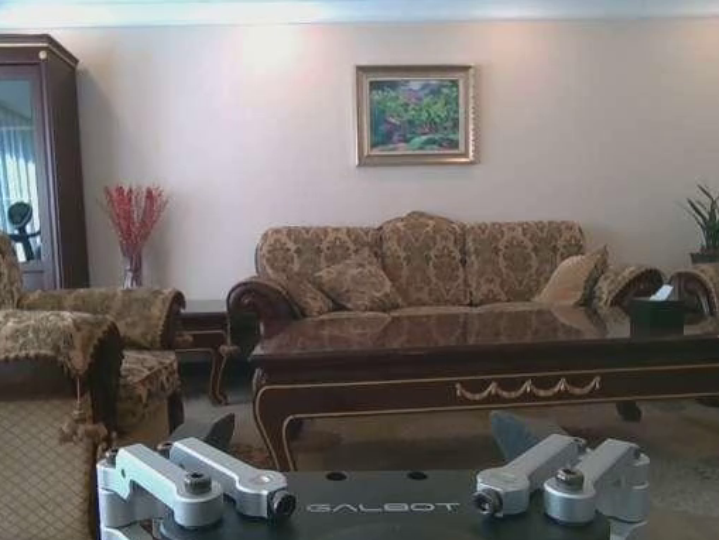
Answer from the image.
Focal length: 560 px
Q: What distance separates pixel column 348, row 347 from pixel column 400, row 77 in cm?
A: 254 centimeters
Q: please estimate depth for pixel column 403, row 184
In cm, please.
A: 374 centimeters
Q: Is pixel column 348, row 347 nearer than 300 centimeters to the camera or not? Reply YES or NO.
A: YES
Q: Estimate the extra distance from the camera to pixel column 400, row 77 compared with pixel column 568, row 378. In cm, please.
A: 200 centimeters
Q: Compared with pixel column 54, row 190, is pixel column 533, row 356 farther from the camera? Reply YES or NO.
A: NO
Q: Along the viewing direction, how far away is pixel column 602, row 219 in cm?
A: 387 centimeters
